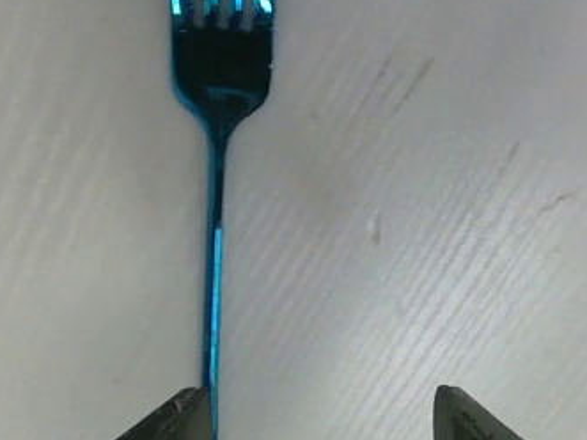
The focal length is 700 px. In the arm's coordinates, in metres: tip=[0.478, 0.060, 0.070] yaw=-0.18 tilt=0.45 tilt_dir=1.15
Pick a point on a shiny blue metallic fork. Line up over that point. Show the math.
Shiny blue metallic fork: pixel (213, 245)
Going straight down, the gripper lands at: (302, 311)
Error right in the image: about -0.023 m
Error up in the image: about 0.020 m
Image right, in the arm's axes = (cos(yaw), sin(yaw)) = (cos(-0.18), sin(-0.18)) = (0.984, -0.179)
Image up, in the arm's axes = (-sin(yaw), cos(yaw)) = (0.179, 0.984)
Move = error right * image right + error up * image up = -0.023 * (0.984, -0.179) + 0.020 * (0.179, 0.984) = (-0.019, 0.024) m
Target = tip + move = (0.478, 0.060) + (-0.019, 0.024) = (0.459, 0.084) m
Length of the move = sqrt((-0.019)^2 + 0.024^2) = 0.031 m
Lined up already (within 0.02 m)? 0.031 >= 0.02, so no
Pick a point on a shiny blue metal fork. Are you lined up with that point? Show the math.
Shiny blue metal fork: pixel (222, 66)
Going straight down, the gripper lands at: (302, 311)
Error right in the image: about -0.018 m
Error up in the image: about 0.065 m
Image right, in the arm's axes = (cos(yaw), sin(yaw)) = (cos(-0.18), sin(-0.18)) = (0.984, -0.179)
Image up, in the arm's axes = (-sin(yaw), cos(yaw)) = (0.179, 0.984)
Move = error right * image right + error up * image up = -0.018 * (0.984, -0.179) + 0.065 * (0.179, 0.984) = (-0.006, 0.067) m
Target = tip + move = (0.478, 0.060) + (-0.006, 0.067) = (0.472, 0.127) m
Length of the move = sqrt((-0.006)^2 + 0.067^2) = 0.067 m
Lined up (within 0.02 m)? 0.067 >= 0.02, so no
